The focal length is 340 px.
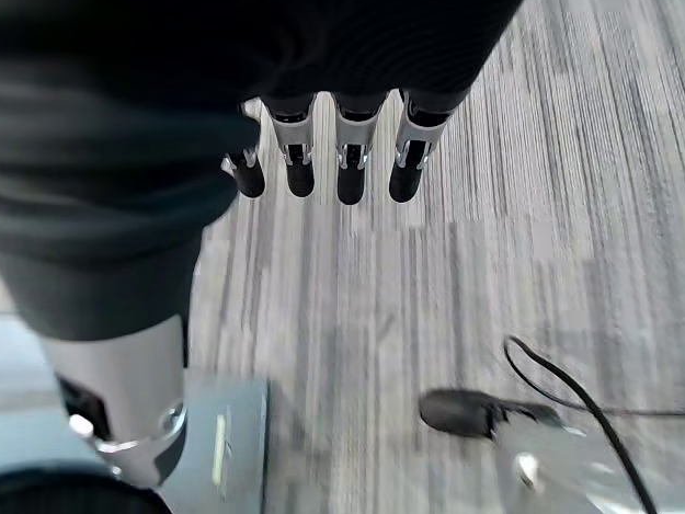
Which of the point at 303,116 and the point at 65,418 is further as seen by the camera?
the point at 65,418

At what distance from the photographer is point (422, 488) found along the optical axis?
52.6 cm

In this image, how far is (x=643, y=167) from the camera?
54.9 centimetres

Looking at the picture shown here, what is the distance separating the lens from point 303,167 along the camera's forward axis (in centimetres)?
17.3

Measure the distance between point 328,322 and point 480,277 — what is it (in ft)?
0.901

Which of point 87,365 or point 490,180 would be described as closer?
point 87,365

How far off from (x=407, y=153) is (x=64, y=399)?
14.2cm

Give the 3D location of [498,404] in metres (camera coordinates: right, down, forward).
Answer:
(0.229, 0.218, 0.513)

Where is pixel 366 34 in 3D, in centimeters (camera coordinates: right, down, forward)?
(0.4, -4.1, 6.7)

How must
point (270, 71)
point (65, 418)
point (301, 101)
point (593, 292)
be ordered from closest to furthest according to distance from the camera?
point (270, 71), point (301, 101), point (65, 418), point (593, 292)

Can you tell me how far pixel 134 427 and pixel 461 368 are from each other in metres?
0.548

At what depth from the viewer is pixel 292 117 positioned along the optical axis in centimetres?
14.0

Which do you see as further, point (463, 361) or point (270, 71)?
point (463, 361)

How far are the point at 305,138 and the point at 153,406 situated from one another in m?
0.119

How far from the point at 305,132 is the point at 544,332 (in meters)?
0.521

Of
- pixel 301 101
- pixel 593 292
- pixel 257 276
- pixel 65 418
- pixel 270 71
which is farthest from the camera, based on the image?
pixel 257 276

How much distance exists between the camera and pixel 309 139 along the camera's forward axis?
158mm

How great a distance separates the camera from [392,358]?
1.927ft

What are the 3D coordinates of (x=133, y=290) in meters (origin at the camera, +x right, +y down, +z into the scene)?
(-0.038, 0.006, 0.061)

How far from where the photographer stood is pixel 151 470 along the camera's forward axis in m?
0.090

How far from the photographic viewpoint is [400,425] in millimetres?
558

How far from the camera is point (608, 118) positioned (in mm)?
583

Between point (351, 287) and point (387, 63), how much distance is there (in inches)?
22.63
